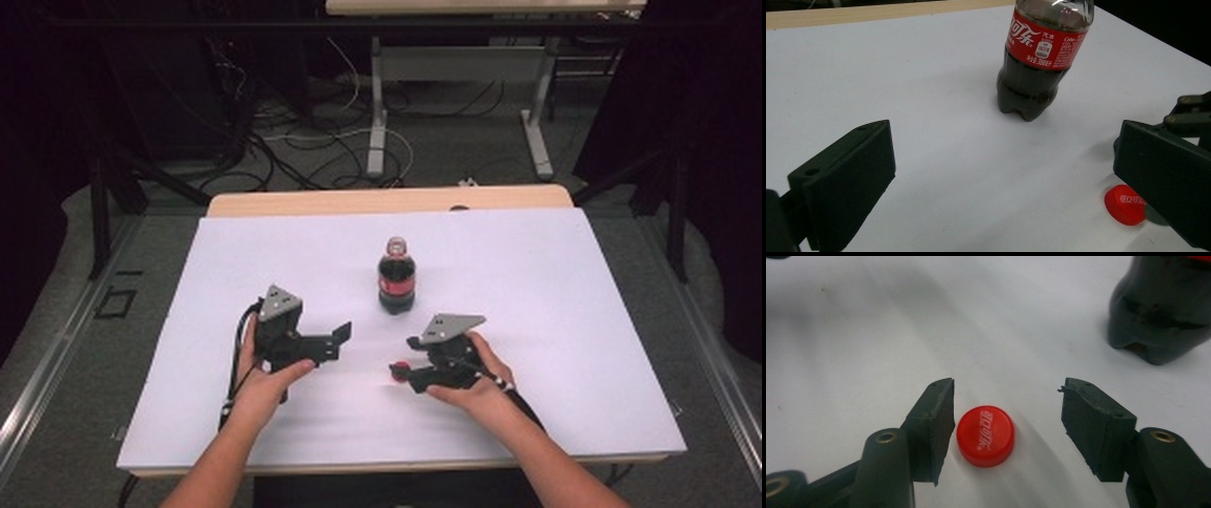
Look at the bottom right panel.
For my lab report, what is the width of the red cap at (985, 434)? Measure in millimeters. Reply in plain English.
Close to 29 mm.
What depth does the camera see the red cap at (985, 434) at? Measure in millimeters. Reply in plain English.
115 mm or so.
